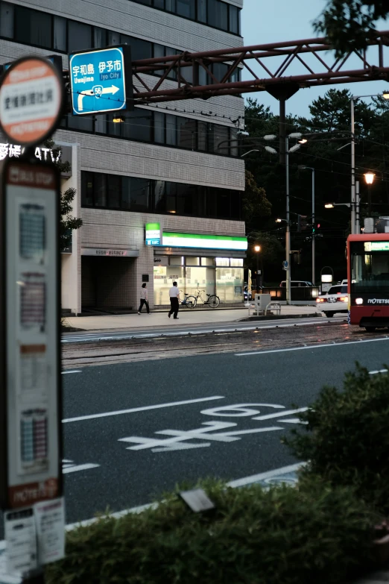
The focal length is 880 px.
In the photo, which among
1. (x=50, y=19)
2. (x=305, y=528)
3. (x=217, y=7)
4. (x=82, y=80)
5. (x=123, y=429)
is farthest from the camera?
(x=217, y=7)

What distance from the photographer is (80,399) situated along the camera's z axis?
11.3 m

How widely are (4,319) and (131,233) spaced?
3991 cm

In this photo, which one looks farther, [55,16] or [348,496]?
[55,16]

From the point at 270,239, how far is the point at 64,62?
138ft

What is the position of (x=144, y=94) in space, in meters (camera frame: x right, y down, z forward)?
(-1.33, -5.29, 23.52)

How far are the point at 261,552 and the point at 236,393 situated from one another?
830 cm

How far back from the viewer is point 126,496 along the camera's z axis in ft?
20.1

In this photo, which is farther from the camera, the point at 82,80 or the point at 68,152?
the point at 68,152

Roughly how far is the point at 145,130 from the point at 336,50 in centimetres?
3756

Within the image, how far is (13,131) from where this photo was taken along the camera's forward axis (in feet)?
10.1

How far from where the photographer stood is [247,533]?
147 inches

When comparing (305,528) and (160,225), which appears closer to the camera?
(305,528)

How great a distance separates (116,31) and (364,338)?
2464 centimetres

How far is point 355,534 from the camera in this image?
412 cm

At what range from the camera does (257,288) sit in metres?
64.6

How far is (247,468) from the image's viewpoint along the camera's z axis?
7074 mm

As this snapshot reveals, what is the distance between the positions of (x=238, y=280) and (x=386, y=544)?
44874mm

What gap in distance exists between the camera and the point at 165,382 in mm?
12977

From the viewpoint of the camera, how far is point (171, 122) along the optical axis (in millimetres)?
44844

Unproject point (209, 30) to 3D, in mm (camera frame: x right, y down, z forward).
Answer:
(813, -13924, 46719)

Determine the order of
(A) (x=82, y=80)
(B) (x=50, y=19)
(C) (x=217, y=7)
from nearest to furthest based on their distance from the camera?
(A) (x=82, y=80), (B) (x=50, y=19), (C) (x=217, y=7)

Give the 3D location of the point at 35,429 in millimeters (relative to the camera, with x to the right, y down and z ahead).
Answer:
(-528, 457, 2910)
